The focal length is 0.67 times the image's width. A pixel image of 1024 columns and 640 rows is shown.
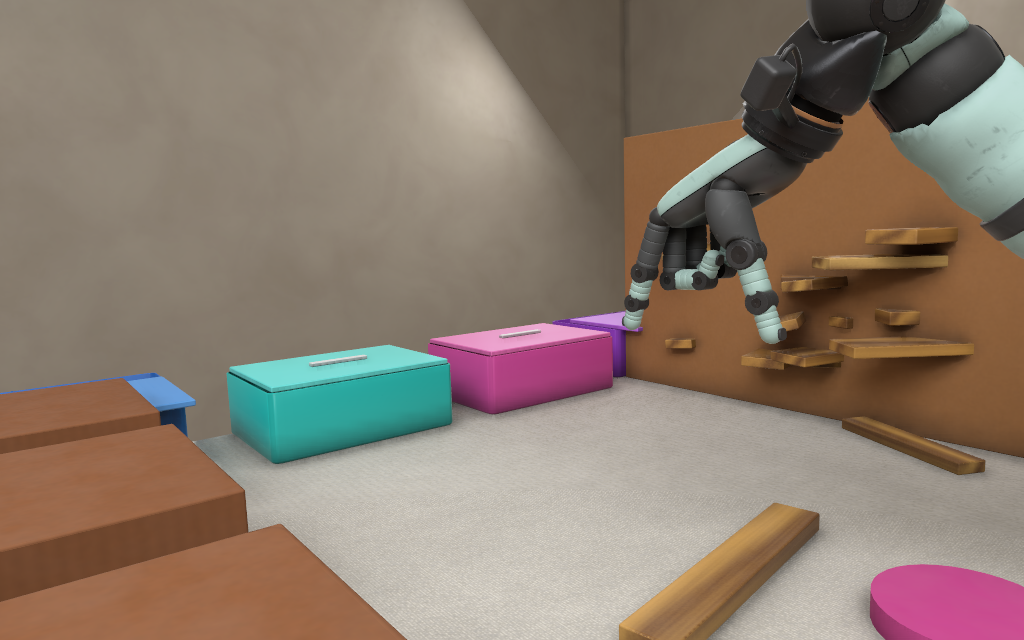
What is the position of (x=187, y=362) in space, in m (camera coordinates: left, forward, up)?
(1.213, 2.601, -0.159)

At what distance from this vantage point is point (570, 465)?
875 millimetres

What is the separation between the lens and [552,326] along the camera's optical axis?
136.7 cm

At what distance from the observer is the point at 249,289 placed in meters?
2.715

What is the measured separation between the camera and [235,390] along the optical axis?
1015 millimetres

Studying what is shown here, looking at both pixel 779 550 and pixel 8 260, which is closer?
pixel 779 550

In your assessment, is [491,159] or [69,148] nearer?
[69,148]

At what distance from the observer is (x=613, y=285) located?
3932mm

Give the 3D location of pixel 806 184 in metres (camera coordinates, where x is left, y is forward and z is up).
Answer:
(-0.437, 1.032, 0.201)

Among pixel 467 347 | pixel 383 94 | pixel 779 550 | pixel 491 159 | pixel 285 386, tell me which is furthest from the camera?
pixel 491 159

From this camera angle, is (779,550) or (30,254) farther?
(30,254)

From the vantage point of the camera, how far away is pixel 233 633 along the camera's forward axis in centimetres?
29.8

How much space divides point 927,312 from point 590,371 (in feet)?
1.740

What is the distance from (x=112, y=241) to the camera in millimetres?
2419

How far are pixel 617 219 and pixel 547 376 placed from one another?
9.367 ft

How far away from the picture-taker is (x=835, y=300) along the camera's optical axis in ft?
3.332

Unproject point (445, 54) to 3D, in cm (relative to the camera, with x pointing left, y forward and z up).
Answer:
(30.1, 315.3, 120.3)

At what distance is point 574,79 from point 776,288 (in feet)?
9.224

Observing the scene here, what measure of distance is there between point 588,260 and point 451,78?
121.2 centimetres

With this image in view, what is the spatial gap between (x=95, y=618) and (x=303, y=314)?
2.633 m

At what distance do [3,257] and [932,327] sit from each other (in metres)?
2.567

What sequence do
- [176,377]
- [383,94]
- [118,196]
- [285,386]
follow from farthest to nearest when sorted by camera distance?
[383,94]
[176,377]
[118,196]
[285,386]

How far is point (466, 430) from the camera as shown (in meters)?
1.042
